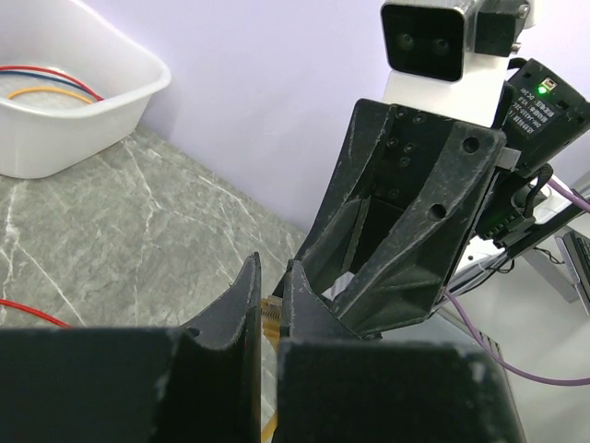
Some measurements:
Is the spot at pixel x=75, y=244 farther from the camera than the spot at pixel x=372, y=70, or is it the other way around?
the spot at pixel x=372, y=70
Compute the depth of the spot at pixel x=155, y=297 in camera coordinates.
around 515 mm
Tell me by how much the spot at pixel x=582, y=122 is farther from the camera than the spot at pixel x=408, y=362.
around 171 mm
Could you check if the spot at pixel x=535, y=142 is closer to the camera than 100 mm?
no
depth from camera for the spot at pixel x=536, y=45
around 574 mm
